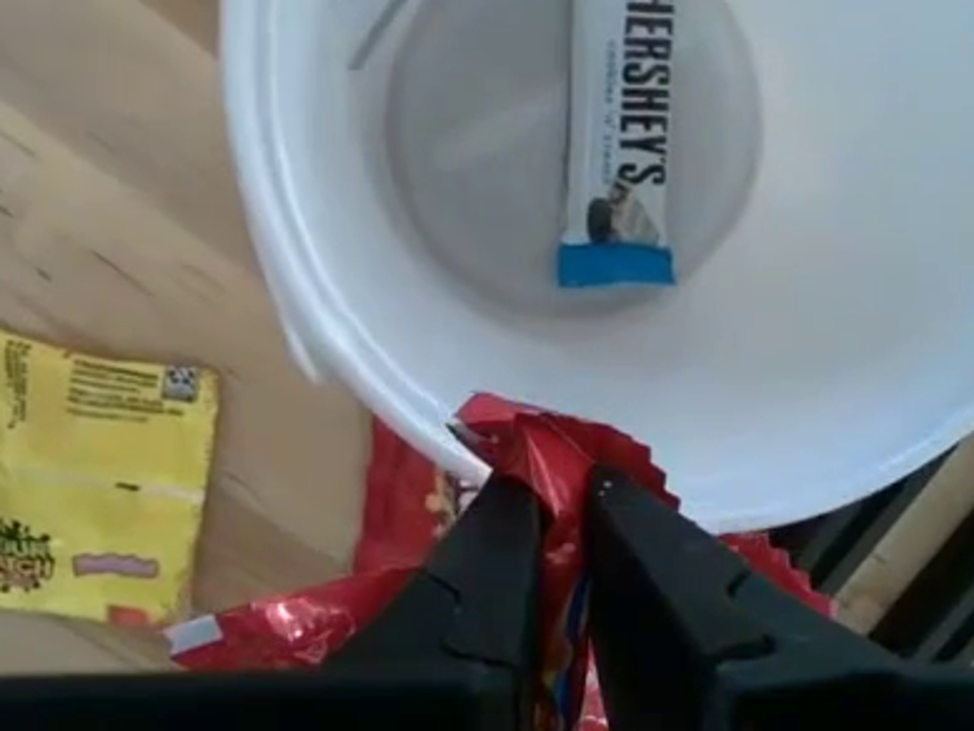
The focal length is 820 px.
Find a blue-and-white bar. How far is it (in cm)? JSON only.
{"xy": [624, 108], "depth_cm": 22.4}
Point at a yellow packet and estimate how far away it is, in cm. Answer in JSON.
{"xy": [66, 476], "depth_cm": 22.9}
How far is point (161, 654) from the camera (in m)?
0.252
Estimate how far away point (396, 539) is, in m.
0.249
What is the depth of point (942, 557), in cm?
26.5
